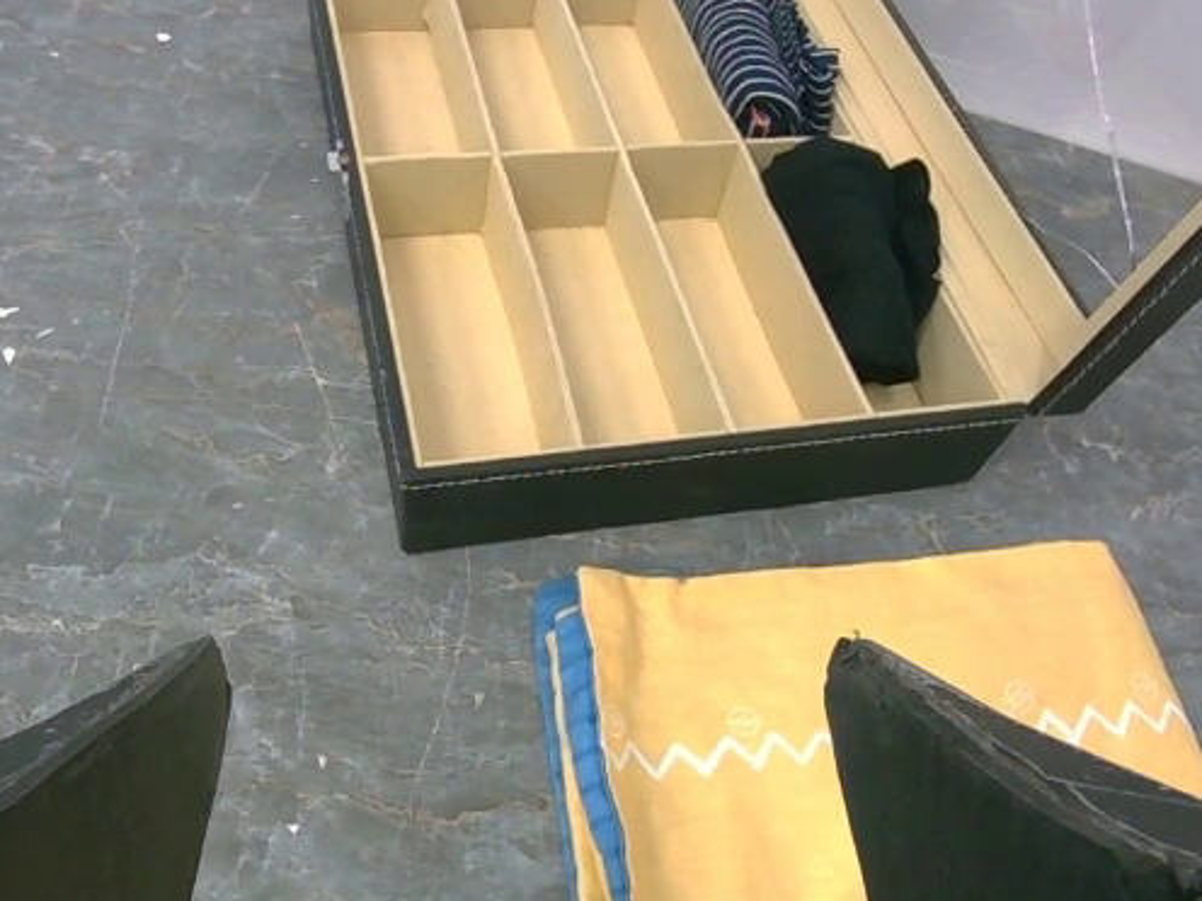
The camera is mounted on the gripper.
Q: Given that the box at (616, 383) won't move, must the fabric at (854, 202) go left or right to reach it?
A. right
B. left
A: B
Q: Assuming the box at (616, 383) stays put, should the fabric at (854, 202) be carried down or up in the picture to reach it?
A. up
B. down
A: B
